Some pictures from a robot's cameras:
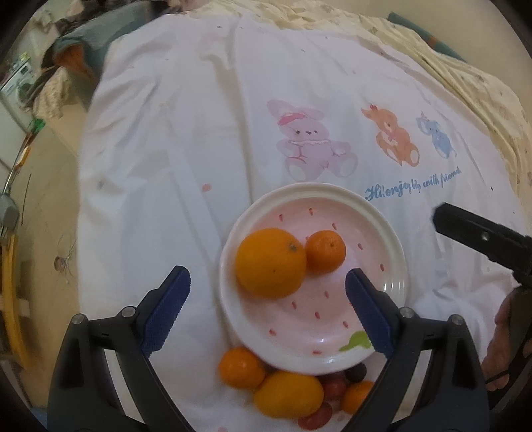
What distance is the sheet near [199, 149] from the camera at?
23.9 cm

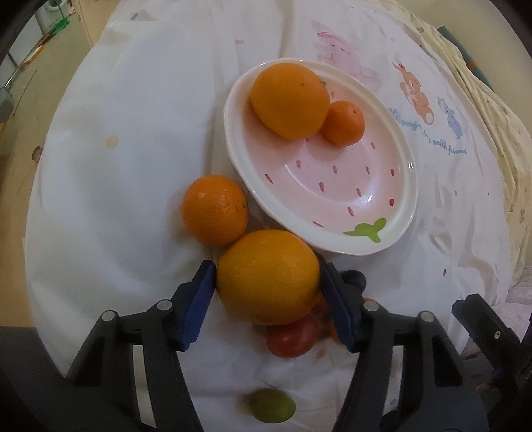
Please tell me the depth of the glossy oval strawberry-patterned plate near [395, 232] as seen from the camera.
15.0 cm

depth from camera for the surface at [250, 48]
16.8 cm

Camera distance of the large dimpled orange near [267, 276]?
9.6 cm

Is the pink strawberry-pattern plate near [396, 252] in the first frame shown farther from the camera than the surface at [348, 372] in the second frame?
yes

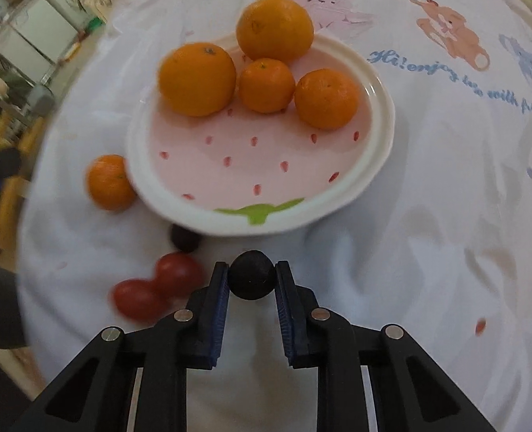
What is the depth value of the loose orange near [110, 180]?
14.8 cm

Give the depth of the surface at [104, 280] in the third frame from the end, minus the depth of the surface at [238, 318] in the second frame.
3.0 cm

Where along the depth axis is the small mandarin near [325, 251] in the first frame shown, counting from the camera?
18.5 cm

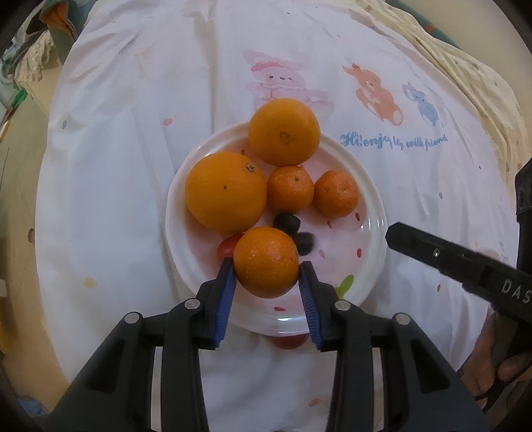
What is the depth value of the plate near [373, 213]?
18.8 cm

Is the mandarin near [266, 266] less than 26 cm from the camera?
yes

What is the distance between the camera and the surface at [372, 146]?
22.9 cm

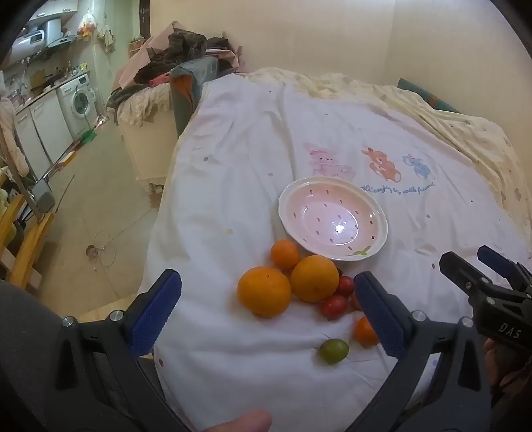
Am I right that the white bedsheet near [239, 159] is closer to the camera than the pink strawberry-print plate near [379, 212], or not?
no

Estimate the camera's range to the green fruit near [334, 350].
17.9 cm

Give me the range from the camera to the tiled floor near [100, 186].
108.4 cm

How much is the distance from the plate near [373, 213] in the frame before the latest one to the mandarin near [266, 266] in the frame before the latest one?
13.9 cm

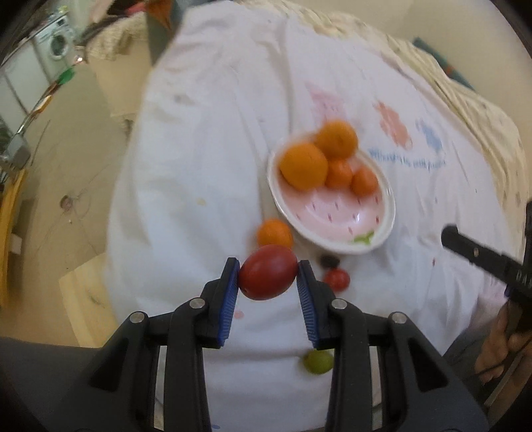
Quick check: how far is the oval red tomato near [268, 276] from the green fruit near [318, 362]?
14.1 cm

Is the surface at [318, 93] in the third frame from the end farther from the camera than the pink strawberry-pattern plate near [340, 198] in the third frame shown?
yes

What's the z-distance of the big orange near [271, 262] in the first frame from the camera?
15.6 cm

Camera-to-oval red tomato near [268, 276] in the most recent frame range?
10.7 cm

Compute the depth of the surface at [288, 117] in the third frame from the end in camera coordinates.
15.0 cm

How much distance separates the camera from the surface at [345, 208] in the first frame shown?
22.8 cm

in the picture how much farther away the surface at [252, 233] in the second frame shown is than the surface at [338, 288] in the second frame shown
2.7 cm

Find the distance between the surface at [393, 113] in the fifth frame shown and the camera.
80.8 cm

